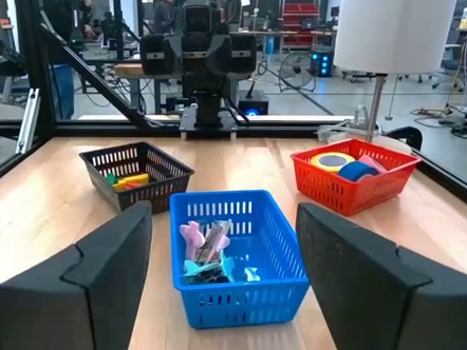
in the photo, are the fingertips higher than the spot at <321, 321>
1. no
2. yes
2
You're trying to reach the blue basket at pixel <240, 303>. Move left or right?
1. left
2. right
2
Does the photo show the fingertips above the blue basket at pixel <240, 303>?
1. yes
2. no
1
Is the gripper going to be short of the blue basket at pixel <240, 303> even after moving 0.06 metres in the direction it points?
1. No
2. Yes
2
